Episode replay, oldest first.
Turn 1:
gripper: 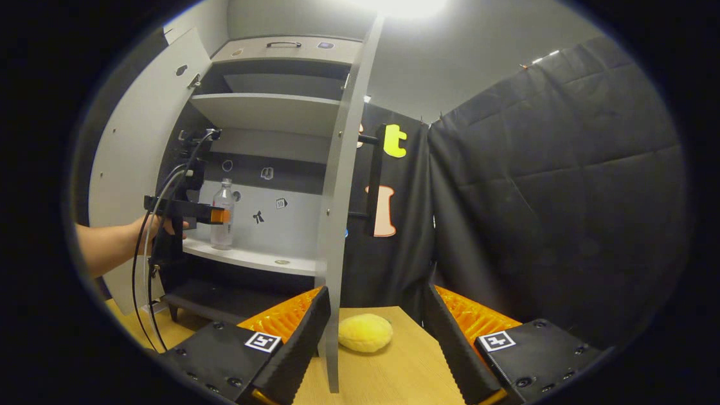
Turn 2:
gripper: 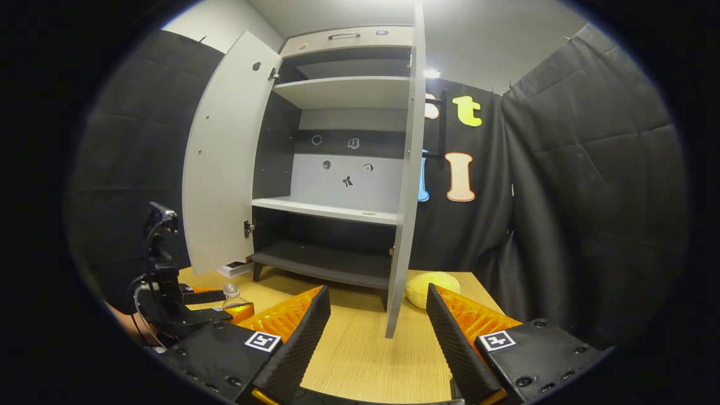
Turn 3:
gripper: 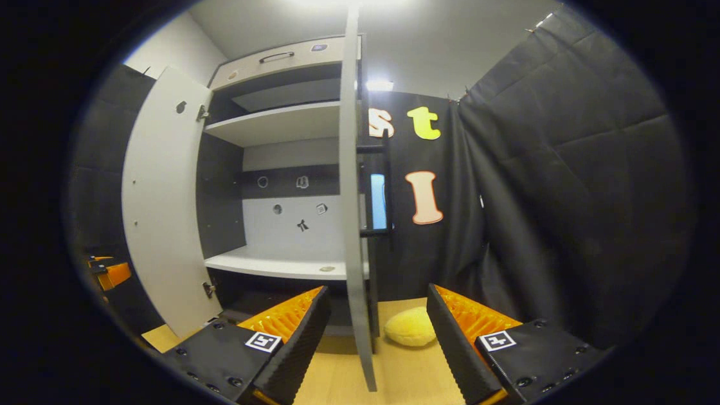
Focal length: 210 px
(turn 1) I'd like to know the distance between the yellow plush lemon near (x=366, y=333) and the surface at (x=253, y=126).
87.3cm
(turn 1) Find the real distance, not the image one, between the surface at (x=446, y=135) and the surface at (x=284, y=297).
123.9cm
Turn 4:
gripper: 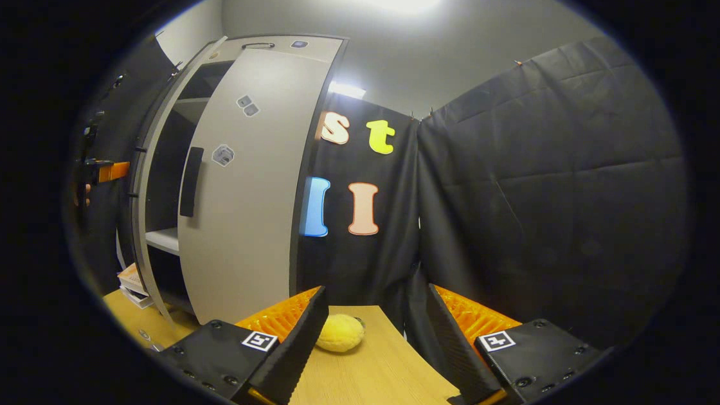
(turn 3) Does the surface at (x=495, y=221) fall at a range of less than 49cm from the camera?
No
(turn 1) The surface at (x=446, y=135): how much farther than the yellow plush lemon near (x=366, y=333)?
57.5cm
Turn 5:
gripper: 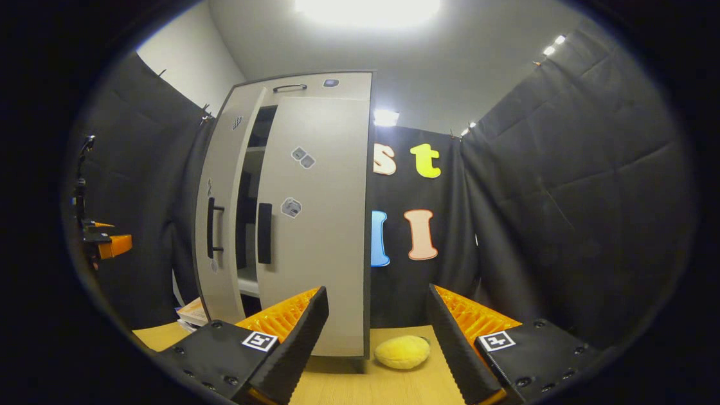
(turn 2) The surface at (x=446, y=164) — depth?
100.9cm
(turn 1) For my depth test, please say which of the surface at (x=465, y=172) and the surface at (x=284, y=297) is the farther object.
The surface at (x=465, y=172)
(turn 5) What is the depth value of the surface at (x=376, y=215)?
95.5cm
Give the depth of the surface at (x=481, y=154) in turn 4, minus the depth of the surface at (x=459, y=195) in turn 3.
-27.0cm
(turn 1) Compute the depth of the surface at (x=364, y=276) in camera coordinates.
98.3cm
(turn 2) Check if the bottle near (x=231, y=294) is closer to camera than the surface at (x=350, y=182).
Yes
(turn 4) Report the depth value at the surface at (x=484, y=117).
70.9cm
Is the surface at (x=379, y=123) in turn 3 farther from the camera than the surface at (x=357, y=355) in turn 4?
Yes
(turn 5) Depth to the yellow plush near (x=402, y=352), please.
50.6cm
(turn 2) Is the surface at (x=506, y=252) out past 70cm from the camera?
Yes
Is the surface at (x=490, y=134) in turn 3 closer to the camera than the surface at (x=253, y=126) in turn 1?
No
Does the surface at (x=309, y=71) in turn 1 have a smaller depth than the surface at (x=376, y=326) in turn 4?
Yes
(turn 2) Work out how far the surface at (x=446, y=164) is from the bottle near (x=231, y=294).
108.9cm
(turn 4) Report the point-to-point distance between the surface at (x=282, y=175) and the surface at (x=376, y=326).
78.8cm
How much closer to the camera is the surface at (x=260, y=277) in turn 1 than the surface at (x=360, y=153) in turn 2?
19.8cm
